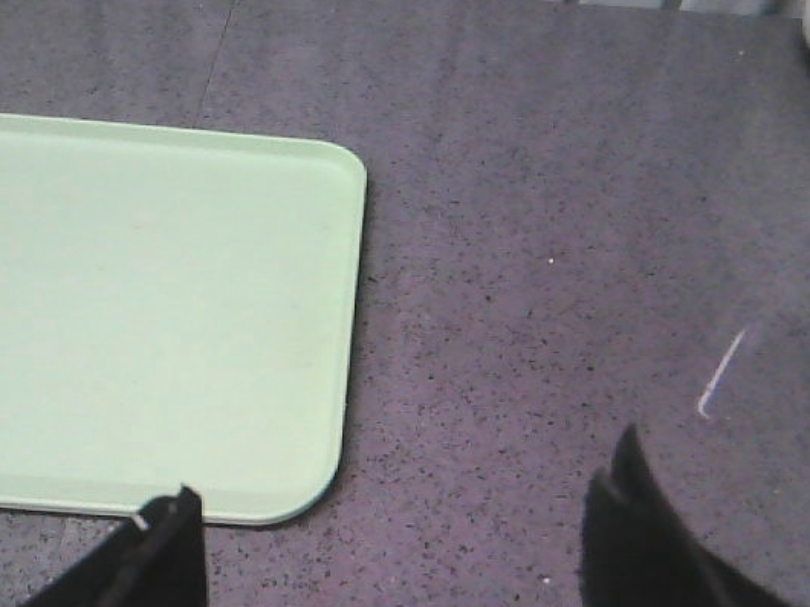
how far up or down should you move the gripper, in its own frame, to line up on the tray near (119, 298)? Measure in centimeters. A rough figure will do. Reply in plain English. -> It's 5 centimetres down in the gripper's frame.
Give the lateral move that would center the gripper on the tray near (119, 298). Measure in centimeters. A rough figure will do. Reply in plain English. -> Probably 14 centimetres to the left.
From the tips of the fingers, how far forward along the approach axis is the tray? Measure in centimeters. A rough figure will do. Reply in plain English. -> 27 centimetres more.
